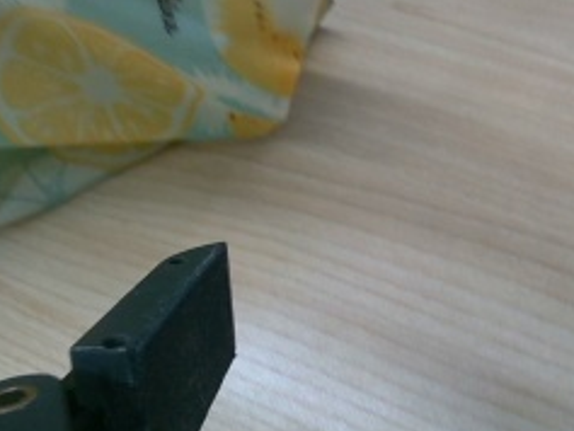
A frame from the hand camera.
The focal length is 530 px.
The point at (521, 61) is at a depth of 20 cm.
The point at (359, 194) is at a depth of 17 cm.
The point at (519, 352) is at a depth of 13 cm.
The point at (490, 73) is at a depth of 20 cm.
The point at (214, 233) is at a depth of 17 cm.
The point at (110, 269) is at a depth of 17 cm.
